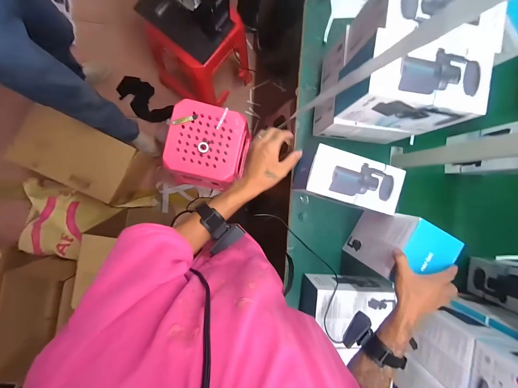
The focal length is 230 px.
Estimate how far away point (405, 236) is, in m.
0.535
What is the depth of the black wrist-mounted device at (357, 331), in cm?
47.3
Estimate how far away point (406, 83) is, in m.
0.434
